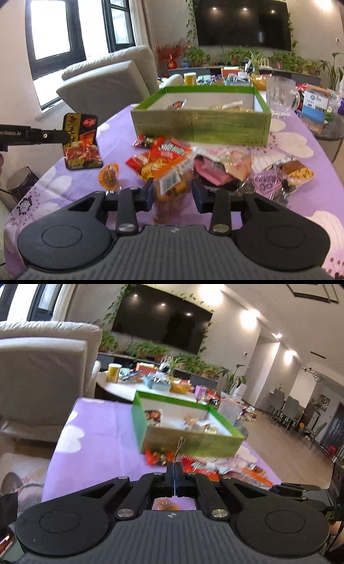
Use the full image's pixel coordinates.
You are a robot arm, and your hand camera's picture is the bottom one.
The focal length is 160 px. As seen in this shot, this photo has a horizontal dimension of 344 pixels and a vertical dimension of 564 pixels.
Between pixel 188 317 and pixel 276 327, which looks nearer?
pixel 188 317

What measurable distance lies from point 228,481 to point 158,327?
2758 millimetres

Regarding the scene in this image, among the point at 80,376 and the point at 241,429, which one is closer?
the point at 80,376

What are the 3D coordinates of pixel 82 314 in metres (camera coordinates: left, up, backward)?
(1.358, 1.733, -1.711)

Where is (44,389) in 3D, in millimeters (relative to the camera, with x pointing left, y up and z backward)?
(527, 160, -498)

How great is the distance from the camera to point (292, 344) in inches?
119.20

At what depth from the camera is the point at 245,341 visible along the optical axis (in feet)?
9.692

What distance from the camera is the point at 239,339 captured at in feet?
9.466

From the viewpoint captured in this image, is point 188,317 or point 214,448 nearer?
point 214,448

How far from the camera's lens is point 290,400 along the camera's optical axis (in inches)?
127.16

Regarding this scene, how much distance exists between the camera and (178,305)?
211.8 cm

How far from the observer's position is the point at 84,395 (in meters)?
0.745

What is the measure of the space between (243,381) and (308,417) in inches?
113.96

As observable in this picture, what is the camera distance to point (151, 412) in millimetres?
462

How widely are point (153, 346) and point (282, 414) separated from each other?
4.007 meters

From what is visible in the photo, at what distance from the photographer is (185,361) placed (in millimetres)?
2707

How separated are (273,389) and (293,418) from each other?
119.4 centimetres
